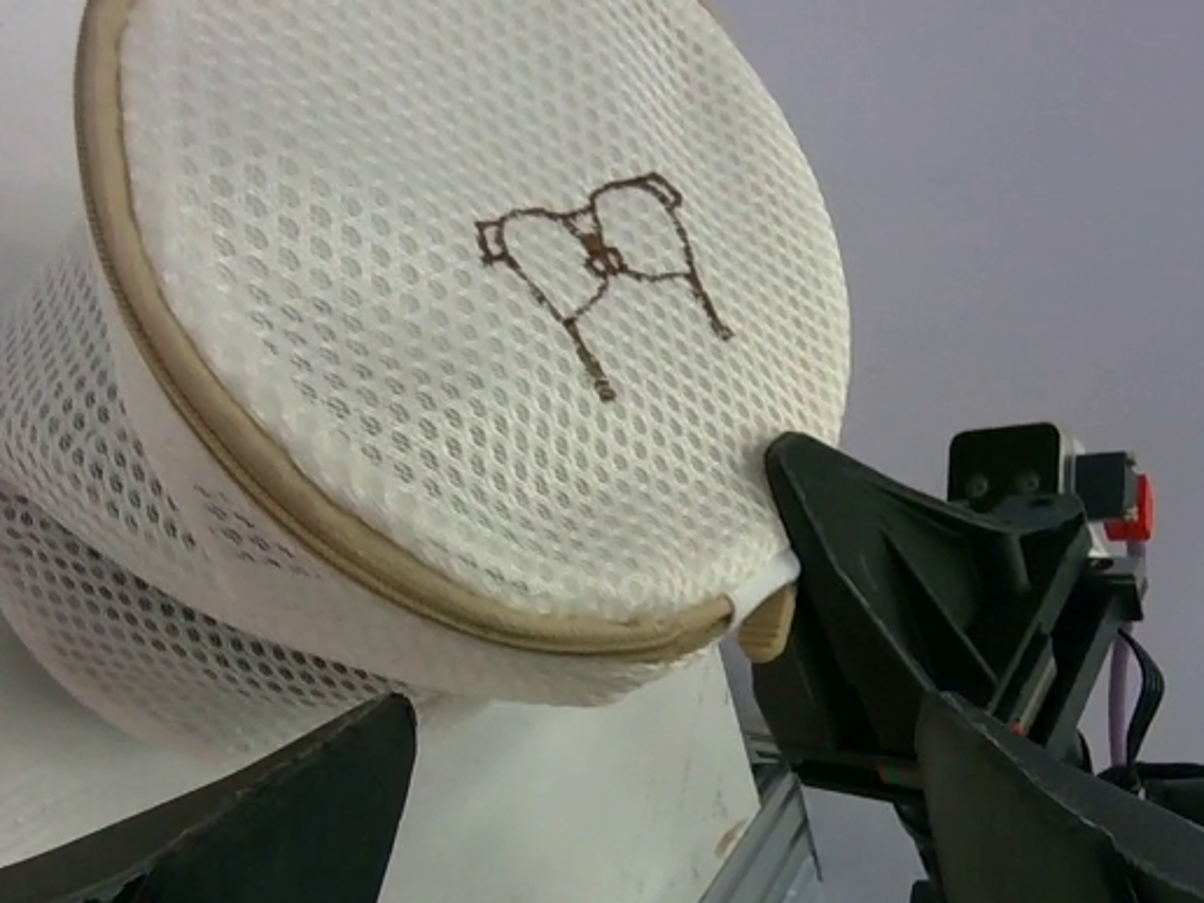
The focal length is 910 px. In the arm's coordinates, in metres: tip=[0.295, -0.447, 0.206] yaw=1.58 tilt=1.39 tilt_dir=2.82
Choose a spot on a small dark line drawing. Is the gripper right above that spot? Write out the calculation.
Small dark line drawing: at (605, 257)
Where the gripper would land: (23, 772)
Error right in the picture ≈ -0.010 m, ignoring height (the point only appears right of the landing spot because of the viewpoint)
Error up in the picture ≈ 0.085 m
Picture right, in the arm's axes = (cos(yaw), sin(yaw)) = (cos(1.58), sin(1.58)) = (-0.009, 1.000)
Picture up, in the arm's axes = (-sin(yaw), cos(yaw)) = (-1.000, -0.009)
Move = error right × picture right + error up × picture up = -0.010 × (-0.009, 1.000) + 0.085 × (-1.000, -0.009) = (-0.085, -0.011) m
Target = tip + move = (0.295, -0.447) + (-0.085, -0.011) = (0.210, -0.458) m
Length of the move = √((-0.085)² + (-0.011)²) = 0.086 m
Lined up (within 0.02 m)? 0.086 ≥ 0.02, so no
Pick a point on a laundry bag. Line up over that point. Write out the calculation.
Laundry bag: at (423, 337)
Where the gripper would land: (23, 772)
Error right in the picture ≈ -0.038 m, ignoring height (the point only appears right of the landing spot because of the viewpoint)
Error up in the picture ≈ 0.055 m
Picture right, in the arm's axes = (cos(yaw), sin(yaw)) = (cos(1.58), sin(1.58)) = (-0.009, 1.000)
Picture up, in the arm's axes = (-sin(yaw), cos(yaw)) = (-1.000, -0.009)
Move = error right × picture right + error up × picture up = -0.038 × (-0.009, 1.000) + 0.055 × (-1.000, -0.009) = (-0.055, -0.038) m
Target = tip + move = (0.295, -0.447) + (-0.055, -0.038) = (0.240, -0.485) m
Length of the move = √((-0.055)² + (-0.038)²) = 0.067 m
Already lined up (within 0.02 m)? 0.067 ≥ 0.02, so no
